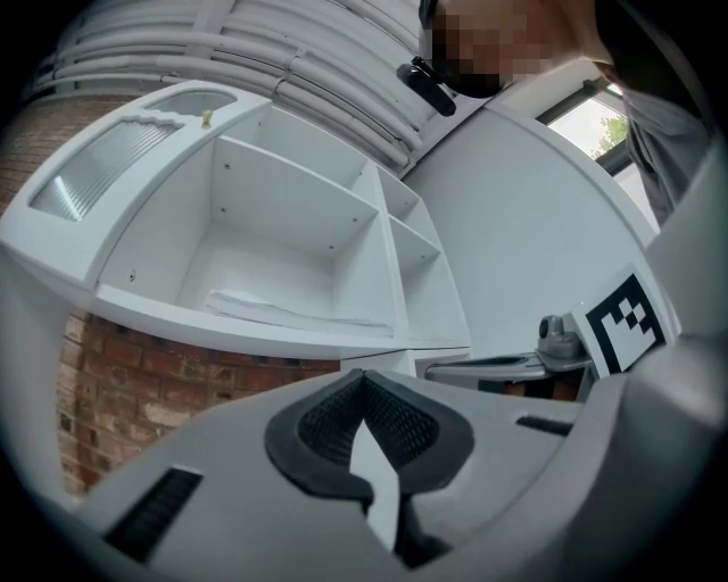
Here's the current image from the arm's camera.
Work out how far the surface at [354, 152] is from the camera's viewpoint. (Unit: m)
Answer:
About 0.520 m
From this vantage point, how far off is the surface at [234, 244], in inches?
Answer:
About 15.3 in
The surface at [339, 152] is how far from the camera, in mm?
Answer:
About 513 mm
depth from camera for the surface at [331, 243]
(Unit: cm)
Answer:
About 50.0 cm
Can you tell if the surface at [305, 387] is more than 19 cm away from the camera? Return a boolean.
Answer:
False
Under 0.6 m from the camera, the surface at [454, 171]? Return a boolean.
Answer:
False
